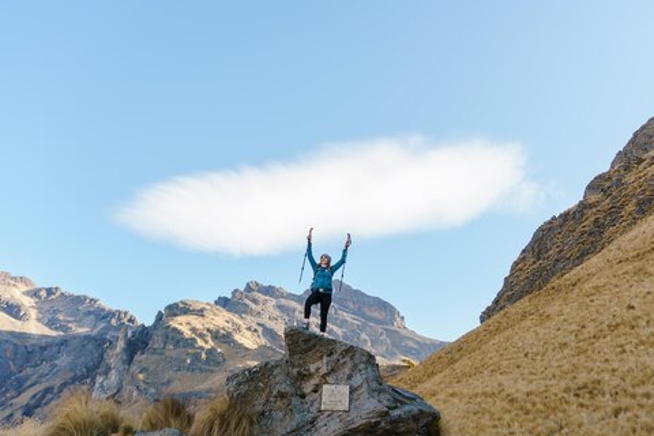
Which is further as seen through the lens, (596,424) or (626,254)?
(626,254)

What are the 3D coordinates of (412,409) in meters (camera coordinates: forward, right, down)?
(10.87, 1.82, 4.09)

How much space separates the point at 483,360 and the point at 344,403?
31.1m

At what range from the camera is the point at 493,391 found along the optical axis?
29.8 m

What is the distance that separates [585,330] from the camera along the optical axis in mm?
32674

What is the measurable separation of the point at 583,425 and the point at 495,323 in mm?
29828

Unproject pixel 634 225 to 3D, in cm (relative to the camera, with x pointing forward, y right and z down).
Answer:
(5455, 3321, 83)

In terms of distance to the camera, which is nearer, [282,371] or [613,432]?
[282,371]

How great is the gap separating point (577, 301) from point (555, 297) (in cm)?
618

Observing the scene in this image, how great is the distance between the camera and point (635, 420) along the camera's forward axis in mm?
19537

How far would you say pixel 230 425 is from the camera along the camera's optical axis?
1112 cm

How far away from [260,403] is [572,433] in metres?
14.9

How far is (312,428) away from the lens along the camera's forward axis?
10.9 m

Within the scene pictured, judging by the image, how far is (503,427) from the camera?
23677 millimetres

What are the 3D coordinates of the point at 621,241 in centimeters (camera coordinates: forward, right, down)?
(4905, 2867, 234)

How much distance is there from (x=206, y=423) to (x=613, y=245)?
49.3 meters

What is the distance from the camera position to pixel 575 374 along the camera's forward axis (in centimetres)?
2696

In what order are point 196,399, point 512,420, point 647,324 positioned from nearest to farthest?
point 196,399 → point 512,420 → point 647,324

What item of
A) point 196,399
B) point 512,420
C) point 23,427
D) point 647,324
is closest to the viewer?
point 23,427

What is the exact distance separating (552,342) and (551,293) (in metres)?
15.0

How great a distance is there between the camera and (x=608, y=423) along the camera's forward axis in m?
20.2

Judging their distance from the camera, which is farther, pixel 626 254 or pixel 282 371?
pixel 626 254

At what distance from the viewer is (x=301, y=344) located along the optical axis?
12.0 metres
